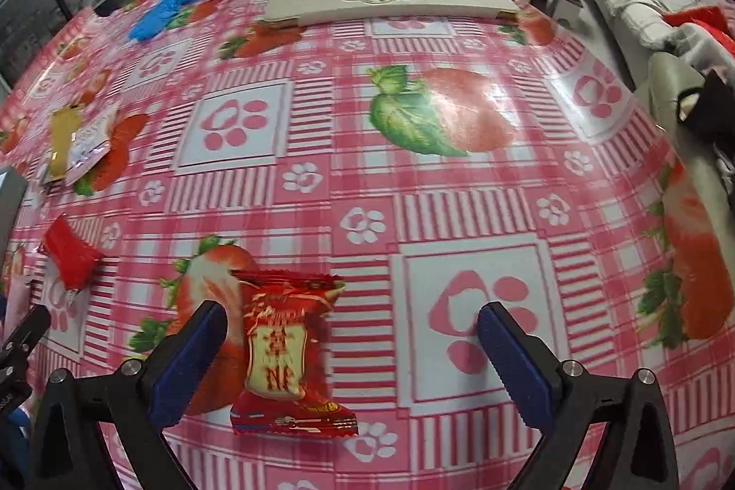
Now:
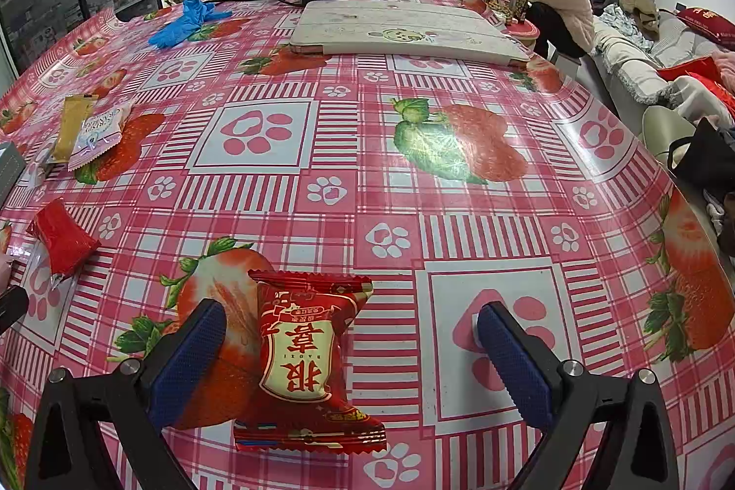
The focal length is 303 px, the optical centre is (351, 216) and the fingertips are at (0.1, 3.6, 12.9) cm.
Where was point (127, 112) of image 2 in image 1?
[113, 116]
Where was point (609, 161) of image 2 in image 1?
[605, 120]
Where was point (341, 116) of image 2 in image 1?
[316, 95]
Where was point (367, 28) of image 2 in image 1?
out of view
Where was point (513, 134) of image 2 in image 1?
[499, 96]
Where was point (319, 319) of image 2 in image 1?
[291, 324]
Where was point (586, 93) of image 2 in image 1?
[580, 45]
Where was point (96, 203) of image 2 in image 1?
[96, 214]
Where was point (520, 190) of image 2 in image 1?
[504, 159]
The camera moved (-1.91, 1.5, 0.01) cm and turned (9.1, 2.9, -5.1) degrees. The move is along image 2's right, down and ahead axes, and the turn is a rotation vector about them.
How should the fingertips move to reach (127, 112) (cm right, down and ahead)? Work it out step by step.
Match in image 1: (113, 116)
Lens distortion: too large to triangulate
Depth by eye ≈ 19.1 cm
Right of the camera ≈ -18.8 cm
Down from the camera ≈ -8.7 cm
Offset = (right, down, depth) − fingertips = (-18.8, -8.7, 19.1) − (0.1, 3.6, 12.9) = (-18.9, -12.3, 6.2) cm
Between the fingers? no
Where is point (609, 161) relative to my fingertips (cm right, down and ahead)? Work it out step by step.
Match in image 1: (605, 120)
Lens distortion: too large to triangulate
Depth by eye ≈ 15.7 cm
Right of the camera ≈ 18.5 cm
Down from the camera ≈ -4.0 cm
Offset = (right, down, depth) − fingertips = (18.5, -4.0, 15.7) − (0.1, 3.6, 12.9) = (18.4, -7.6, 2.8) cm
Between the fingers? no
